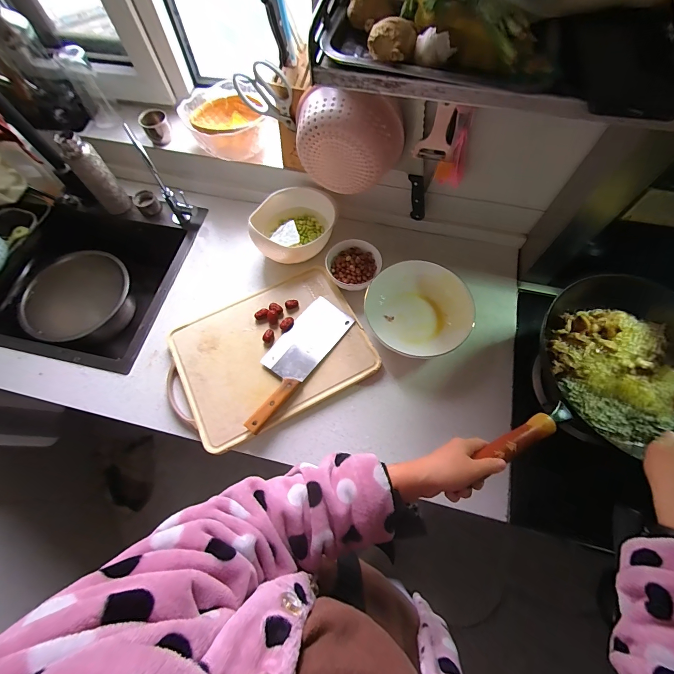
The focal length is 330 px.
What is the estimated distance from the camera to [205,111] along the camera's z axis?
2.619 feet

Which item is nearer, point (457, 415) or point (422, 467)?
point (422, 467)

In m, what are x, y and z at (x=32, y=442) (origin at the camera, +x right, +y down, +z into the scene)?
(-0.828, 0.286, 0.905)

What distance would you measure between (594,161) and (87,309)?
128.0cm

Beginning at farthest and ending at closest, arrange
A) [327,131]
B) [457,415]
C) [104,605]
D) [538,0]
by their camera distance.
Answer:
[457,415] > [327,131] > [538,0] > [104,605]

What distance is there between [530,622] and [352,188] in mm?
837

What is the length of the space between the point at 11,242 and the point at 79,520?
108.8 cm

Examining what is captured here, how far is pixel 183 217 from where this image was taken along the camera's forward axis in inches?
33.42

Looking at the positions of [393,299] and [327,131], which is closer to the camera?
[327,131]

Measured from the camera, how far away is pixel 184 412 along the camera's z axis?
0.63 metres

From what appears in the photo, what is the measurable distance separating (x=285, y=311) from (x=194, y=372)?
0.22m

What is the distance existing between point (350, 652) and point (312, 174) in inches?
27.50

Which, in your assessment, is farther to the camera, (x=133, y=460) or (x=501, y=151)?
(x=133, y=460)

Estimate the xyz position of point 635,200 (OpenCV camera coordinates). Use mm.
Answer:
(476, -217, 532)

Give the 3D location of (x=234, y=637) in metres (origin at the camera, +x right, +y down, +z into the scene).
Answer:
(-0.068, 0.198, 0.219)

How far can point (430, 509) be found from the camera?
1.29 m

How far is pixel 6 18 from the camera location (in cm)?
72.7

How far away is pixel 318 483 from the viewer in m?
0.36

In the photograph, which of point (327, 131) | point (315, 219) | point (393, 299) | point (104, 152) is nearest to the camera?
point (327, 131)

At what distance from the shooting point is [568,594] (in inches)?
21.56

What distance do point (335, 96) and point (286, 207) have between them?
0.27 metres

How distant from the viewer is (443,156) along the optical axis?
628mm

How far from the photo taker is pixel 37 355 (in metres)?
0.68
